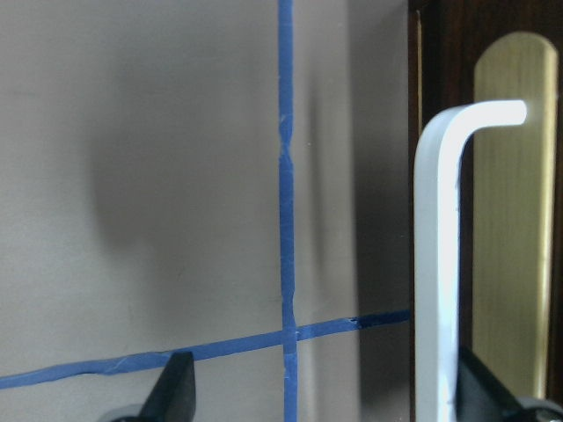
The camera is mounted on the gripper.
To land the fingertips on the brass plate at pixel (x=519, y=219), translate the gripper eight centimetres right, five centimetres up and one centimetre forward.
